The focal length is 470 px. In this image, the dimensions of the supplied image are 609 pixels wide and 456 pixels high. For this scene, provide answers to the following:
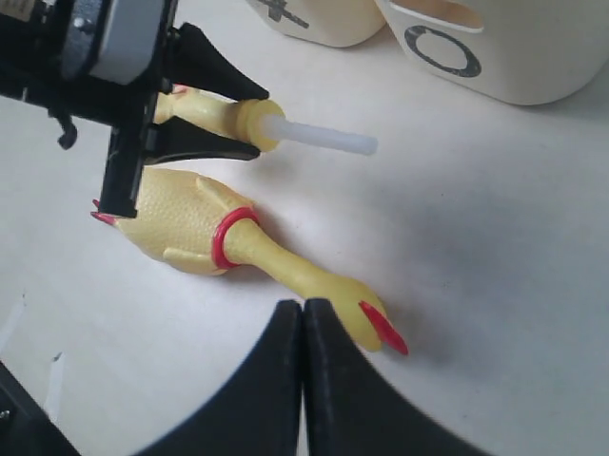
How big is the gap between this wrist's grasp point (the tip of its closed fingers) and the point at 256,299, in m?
0.283

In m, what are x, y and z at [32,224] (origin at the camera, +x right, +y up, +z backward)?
(-0.334, -0.020, -0.585)

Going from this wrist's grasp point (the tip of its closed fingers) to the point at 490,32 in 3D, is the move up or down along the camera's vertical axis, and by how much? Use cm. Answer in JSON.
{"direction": "up", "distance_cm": 13.0}

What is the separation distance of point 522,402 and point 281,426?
27.3cm

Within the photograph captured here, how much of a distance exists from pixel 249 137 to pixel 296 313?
21.7cm

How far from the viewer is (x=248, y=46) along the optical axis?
513 millimetres

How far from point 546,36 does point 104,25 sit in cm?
22.3

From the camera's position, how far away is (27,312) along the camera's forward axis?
53.3 centimetres

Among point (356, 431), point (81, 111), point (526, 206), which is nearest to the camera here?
point (356, 431)

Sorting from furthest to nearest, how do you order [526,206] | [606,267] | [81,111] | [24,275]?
1. [24,275]
2. [526,206]
3. [606,267]
4. [81,111]

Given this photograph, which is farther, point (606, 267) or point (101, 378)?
point (101, 378)

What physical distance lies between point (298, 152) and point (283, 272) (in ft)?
0.432

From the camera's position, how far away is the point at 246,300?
0.401m

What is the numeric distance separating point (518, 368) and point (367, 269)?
4.68 inches

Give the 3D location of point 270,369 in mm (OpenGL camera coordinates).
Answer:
(-6, -28, -83)

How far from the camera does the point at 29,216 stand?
0.596m

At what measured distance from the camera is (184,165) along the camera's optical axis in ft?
1.626

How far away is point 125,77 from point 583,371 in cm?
30.1

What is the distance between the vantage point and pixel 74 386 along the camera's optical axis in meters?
0.461

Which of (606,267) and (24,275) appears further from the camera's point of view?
(24,275)

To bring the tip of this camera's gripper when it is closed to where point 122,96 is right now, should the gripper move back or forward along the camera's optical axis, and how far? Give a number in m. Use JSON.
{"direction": "forward", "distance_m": 0.130}

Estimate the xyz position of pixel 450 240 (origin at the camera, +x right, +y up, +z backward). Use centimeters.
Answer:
(10.6, -2.3, -33.9)

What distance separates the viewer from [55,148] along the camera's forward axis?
0.621 m

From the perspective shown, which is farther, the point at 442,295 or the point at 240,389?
the point at 442,295

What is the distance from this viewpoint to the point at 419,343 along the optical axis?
12.79 inches

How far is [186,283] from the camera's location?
1.437 ft

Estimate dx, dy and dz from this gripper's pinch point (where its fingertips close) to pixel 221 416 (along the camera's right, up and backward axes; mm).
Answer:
(-11, 2, 51)
